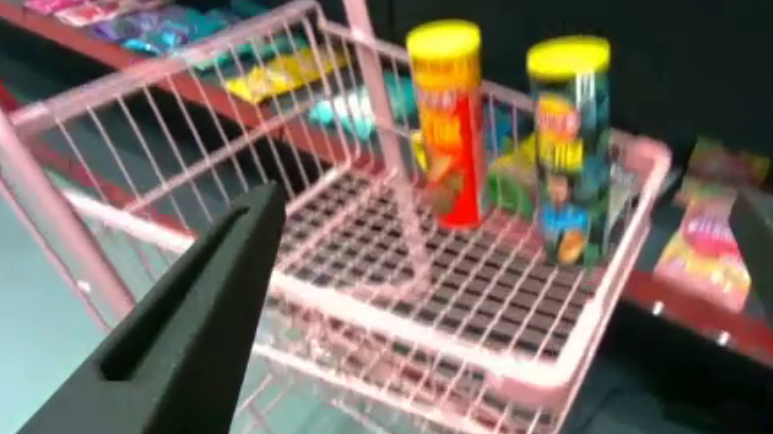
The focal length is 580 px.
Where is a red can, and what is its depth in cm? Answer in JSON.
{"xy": [448, 124], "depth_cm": 56.8}
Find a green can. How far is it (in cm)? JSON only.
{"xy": [570, 140], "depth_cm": 50.2}
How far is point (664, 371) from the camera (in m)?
1.081
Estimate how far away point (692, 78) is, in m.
0.867
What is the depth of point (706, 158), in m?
0.910
